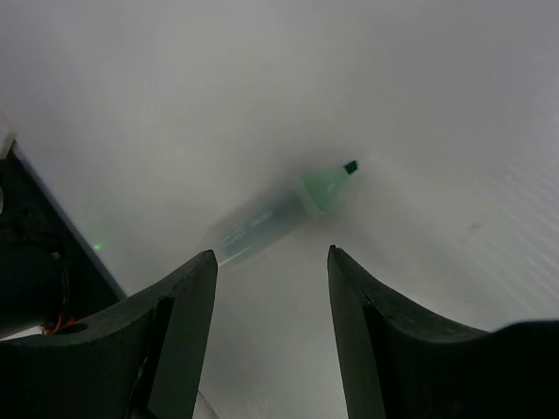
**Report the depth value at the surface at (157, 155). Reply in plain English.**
Depth: 23 cm.

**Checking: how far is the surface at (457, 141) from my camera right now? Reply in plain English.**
About 16 cm.

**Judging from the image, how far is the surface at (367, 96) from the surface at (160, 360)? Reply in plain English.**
Straight line: 14 cm.

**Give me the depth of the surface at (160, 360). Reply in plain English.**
Estimated at 8 cm.

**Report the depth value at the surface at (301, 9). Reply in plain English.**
I'd say 18 cm.

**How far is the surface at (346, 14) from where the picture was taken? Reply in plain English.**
Close to 17 cm.

